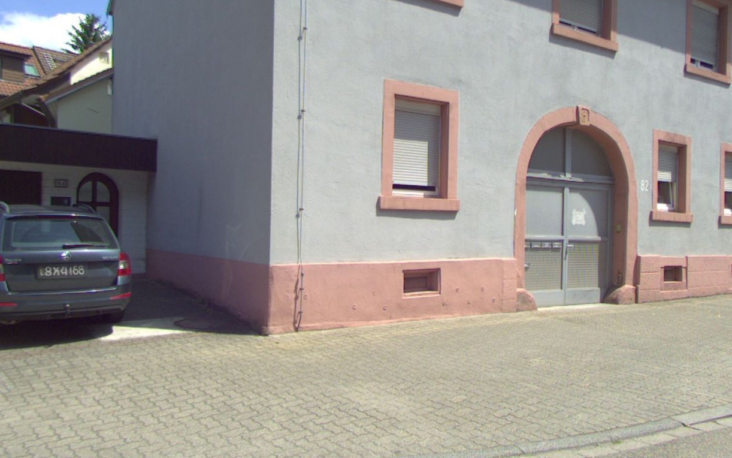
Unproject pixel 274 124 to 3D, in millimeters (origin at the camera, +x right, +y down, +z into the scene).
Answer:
(-1147, -1249, 7359)

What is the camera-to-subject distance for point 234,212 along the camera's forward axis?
8363 mm

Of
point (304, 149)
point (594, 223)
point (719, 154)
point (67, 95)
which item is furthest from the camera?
point (67, 95)

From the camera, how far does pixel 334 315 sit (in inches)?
308

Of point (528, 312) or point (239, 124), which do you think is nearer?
point (239, 124)

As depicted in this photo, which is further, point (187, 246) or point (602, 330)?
point (187, 246)

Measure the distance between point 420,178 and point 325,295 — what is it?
2381 mm

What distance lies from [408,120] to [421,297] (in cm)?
249

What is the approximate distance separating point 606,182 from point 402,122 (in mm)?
4938

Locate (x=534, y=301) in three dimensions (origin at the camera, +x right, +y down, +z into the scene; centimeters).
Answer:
(279, 115, 997)

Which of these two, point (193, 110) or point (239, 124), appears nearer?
point (239, 124)

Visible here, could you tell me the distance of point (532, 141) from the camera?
32.6 feet

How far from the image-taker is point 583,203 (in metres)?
11.2

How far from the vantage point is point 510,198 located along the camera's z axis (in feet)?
31.8

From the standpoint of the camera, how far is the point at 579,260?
11073 mm

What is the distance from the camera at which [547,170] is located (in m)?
10.6

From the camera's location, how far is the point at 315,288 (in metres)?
7.67

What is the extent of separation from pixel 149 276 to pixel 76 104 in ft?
18.0

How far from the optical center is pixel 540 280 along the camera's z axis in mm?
10517

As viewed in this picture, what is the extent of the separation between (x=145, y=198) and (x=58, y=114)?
4335 millimetres

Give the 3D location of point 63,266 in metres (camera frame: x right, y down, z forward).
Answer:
(-3.34, 0.40, 6.49)

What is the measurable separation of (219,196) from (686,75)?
31.9 feet

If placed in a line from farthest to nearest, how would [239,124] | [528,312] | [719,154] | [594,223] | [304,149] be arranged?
[719,154], [594,223], [528,312], [239,124], [304,149]
